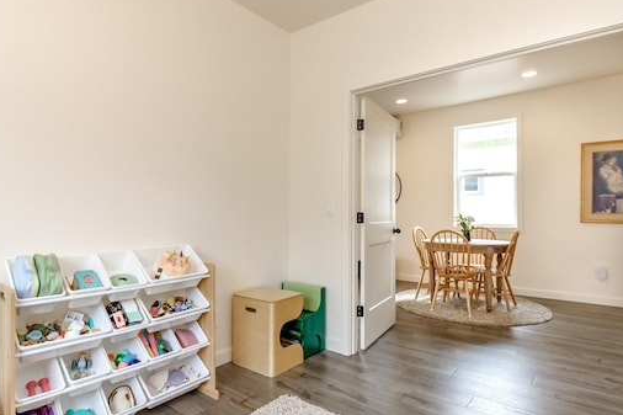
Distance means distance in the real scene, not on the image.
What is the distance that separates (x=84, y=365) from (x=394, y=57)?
104 inches

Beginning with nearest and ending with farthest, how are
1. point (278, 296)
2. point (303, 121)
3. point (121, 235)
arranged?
point (121, 235) < point (278, 296) < point (303, 121)

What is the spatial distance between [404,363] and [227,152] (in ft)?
6.57

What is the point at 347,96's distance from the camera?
9.29 ft

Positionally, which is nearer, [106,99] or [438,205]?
[106,99]

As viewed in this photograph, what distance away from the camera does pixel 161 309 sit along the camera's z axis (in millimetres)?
1983

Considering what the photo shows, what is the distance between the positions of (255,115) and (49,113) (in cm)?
141

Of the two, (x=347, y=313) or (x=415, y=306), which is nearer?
(x=347, y=313)

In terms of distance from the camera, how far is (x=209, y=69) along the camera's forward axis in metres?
2.56

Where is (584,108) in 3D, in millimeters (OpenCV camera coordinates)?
(3182, -1139, 4422)

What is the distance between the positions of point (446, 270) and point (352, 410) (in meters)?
2.52

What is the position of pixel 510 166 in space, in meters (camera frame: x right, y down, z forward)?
(2.62, -0.52, 4.91)

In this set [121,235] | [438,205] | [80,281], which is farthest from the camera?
[438,205]

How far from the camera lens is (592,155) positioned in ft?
14.4

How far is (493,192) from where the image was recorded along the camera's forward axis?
5035mm

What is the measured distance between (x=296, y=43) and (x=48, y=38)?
1896mm

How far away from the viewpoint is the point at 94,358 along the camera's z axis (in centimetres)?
173

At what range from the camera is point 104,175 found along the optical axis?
6.50 ft

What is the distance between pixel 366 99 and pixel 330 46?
504 millimetres

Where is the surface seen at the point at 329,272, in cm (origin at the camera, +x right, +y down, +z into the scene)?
(14, 53, 288)

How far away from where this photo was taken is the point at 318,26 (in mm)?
3051

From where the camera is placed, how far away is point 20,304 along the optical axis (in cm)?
142

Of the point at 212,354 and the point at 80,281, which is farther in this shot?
the point at 212,354
